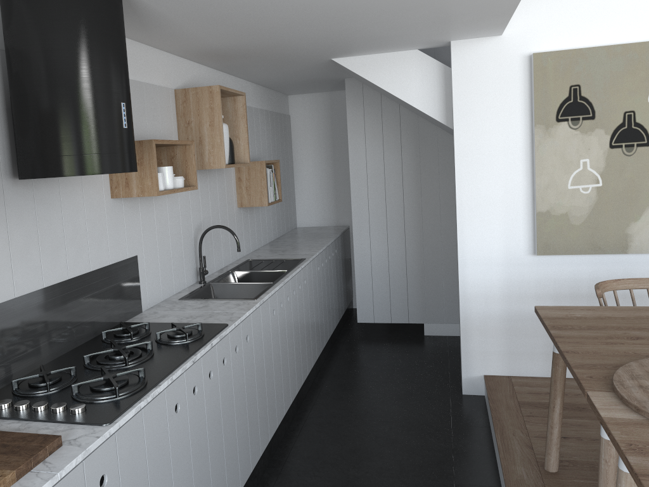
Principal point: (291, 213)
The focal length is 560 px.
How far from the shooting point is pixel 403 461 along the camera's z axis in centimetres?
295

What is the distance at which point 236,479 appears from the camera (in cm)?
254

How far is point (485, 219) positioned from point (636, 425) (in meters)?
2.20

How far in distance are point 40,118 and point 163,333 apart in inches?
41.4

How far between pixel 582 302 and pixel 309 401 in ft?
6.05

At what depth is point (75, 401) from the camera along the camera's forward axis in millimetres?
1799

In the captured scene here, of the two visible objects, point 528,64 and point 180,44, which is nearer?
point 180,44

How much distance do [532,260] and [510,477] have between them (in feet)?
4.70

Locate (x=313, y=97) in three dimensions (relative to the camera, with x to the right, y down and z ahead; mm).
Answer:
(217, -1210, 5837)

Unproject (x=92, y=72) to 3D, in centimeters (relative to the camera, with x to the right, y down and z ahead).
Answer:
(-68, -48, 190)

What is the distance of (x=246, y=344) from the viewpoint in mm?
2727

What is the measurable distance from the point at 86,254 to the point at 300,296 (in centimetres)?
167

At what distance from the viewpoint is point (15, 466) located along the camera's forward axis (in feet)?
4.51

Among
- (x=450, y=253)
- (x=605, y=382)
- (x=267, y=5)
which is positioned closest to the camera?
(x=605, y=382)

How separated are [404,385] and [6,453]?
2967mm

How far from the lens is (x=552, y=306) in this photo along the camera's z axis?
2519 mm

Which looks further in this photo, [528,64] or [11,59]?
[528,64]

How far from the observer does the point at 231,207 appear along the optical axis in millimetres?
4170

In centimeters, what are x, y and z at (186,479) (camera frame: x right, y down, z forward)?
(-39, 97, 205)

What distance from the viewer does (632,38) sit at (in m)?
3.24

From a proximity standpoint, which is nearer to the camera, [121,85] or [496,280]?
[121,85]

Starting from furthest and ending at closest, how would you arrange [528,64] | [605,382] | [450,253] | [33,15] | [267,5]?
[450,253]
[528,64]
[267,5]
[33,15]
[605,382]

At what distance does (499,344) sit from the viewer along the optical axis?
11.9ft
